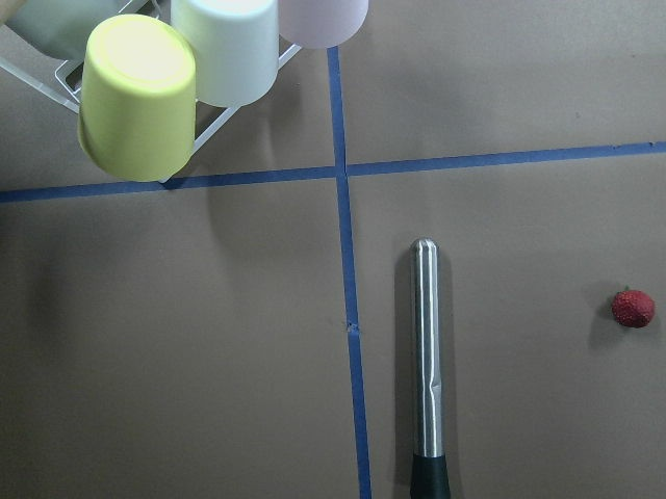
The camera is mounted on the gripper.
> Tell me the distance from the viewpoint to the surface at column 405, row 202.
41.1 centimeters
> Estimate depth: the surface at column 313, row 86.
41.7 centimeters
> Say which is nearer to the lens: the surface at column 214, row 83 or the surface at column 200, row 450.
the surface at column 214, row 83
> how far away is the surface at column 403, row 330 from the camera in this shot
40.5 centimeters
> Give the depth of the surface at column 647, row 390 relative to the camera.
40.0 centimeters
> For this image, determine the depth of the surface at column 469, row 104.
41.4 centimeters
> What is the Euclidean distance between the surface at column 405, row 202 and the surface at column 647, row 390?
25.4 centimeters
